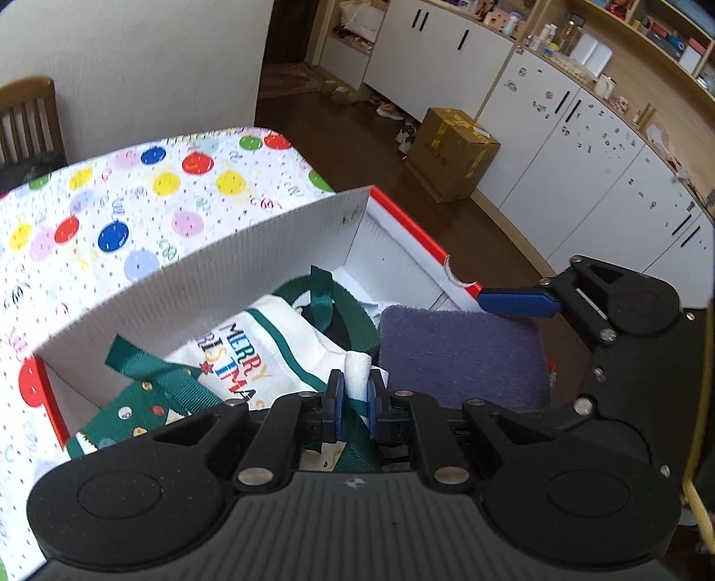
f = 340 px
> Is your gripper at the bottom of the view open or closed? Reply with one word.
Closed
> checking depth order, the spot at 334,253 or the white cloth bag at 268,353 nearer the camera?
the white cloth bag at 268,353
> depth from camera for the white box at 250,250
roughly 21.5 centimetres
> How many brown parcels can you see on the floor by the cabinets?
There is one brown parcel on the floor.
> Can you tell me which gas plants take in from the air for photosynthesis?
Carbon dioxide
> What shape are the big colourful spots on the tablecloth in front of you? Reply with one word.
Round
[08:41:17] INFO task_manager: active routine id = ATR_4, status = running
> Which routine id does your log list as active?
ATR_4
